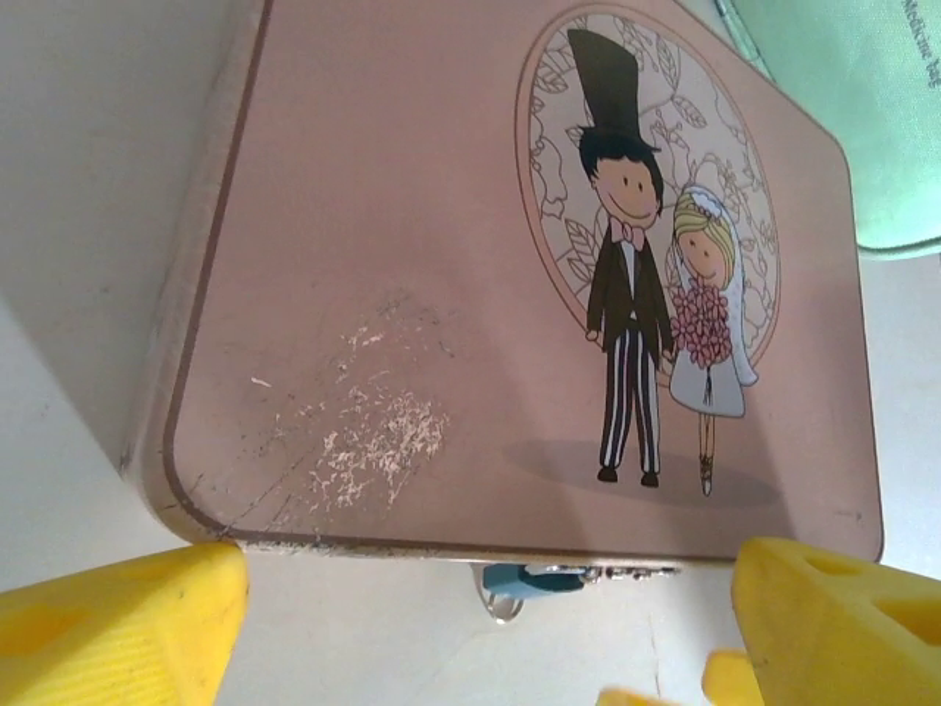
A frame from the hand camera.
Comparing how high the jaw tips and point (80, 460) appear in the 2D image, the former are lower.
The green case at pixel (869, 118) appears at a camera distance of 36.2 cm.
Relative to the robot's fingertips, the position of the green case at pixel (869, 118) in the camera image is higher.
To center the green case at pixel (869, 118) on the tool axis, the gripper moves 24.8 cm right and 4.9 cm up.
